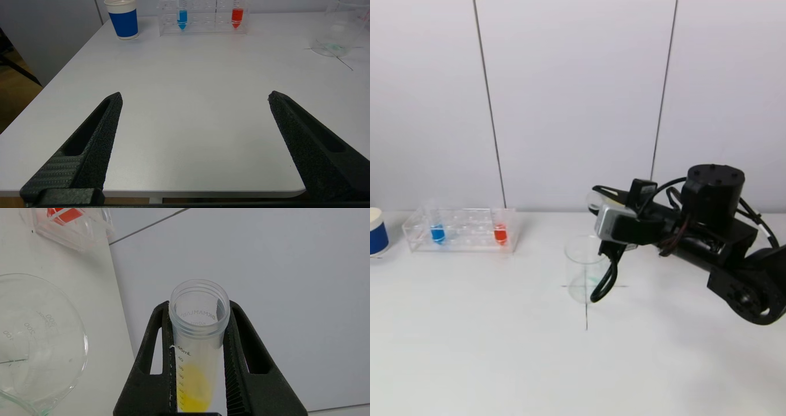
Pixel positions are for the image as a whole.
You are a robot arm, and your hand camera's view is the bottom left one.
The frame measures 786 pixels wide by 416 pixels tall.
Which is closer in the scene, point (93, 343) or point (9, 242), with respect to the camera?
point (9, 242)

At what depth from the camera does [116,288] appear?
426 mm

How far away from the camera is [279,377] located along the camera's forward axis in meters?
0.08

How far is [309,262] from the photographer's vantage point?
349 millimetres

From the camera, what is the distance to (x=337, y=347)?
0.33 meters

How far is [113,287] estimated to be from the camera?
16.52 inches

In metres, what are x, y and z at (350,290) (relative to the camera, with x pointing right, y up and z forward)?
(0.247, 0.032, 0.330)

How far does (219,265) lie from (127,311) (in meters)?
0.20

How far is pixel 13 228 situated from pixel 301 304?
1.339ft

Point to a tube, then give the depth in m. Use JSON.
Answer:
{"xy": [197, 344], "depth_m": 0.109}

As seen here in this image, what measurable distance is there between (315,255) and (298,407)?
0.35 metres

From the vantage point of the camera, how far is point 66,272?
311 millimetres

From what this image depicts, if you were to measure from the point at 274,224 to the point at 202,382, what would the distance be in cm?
33.4

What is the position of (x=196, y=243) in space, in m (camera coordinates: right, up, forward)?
(0.022, 0.127, 0.407)

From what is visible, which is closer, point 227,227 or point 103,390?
point 103,390

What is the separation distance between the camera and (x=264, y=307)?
14.37 inches

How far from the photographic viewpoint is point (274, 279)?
0.36m

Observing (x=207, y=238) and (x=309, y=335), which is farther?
(x=207, y=238)
